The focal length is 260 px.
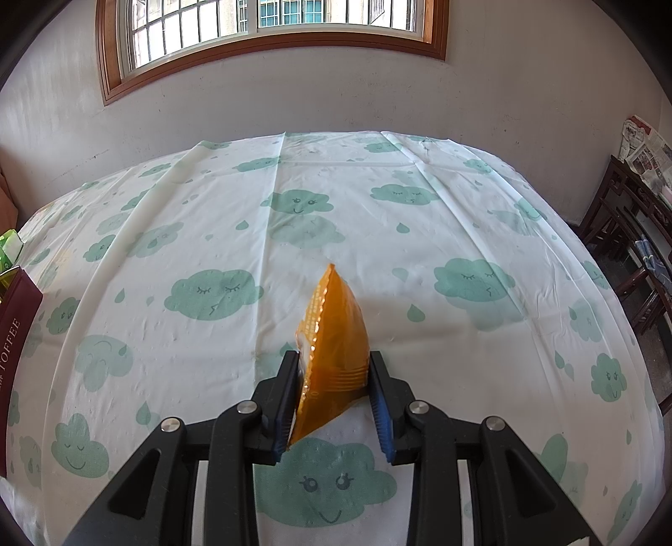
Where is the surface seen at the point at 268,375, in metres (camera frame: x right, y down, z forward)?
(-0.032, 0.044, 0.125)

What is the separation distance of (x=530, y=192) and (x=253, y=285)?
40.8 cm

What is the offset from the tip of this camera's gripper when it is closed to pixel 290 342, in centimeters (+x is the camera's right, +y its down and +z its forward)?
(-2.3, -0.8, 0.8)

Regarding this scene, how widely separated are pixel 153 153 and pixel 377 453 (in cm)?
136.7

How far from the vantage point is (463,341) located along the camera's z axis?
0.448 ft

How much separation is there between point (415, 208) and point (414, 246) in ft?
0.19

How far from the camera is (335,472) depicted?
0.09 m

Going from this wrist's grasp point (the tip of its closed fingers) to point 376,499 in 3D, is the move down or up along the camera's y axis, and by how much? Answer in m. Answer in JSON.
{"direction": "down", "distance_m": 0.056}

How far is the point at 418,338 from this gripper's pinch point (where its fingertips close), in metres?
0.05

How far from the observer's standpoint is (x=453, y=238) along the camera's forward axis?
0.652ft

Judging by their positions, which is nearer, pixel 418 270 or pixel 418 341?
pixel 418 341

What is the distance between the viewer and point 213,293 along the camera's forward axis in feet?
0.52

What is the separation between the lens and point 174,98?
0.71m

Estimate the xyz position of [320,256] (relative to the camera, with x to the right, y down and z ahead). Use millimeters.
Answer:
(-8, -24, 181)

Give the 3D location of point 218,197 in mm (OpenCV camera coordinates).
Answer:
(-119, -98, 243)

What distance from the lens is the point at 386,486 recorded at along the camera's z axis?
89 millimetres

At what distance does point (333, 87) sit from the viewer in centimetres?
78.1

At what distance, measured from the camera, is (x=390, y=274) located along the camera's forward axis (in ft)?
0.56

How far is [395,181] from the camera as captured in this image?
0.26m

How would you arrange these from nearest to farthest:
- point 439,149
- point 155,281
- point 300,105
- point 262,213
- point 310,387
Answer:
point 310,387
point 155,281
point 262,213
point 439,149
point 300,105

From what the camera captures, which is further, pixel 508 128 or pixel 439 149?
pixel 508 128

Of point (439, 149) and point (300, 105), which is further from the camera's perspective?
point (300, 105)

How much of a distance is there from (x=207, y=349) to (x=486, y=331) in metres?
0.17

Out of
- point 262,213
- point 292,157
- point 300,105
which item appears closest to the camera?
point 262,213

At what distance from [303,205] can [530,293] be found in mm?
211

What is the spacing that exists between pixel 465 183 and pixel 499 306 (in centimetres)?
19.7

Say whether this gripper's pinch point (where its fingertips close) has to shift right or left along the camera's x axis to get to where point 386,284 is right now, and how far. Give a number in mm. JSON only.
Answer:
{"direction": "right", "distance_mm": 35}
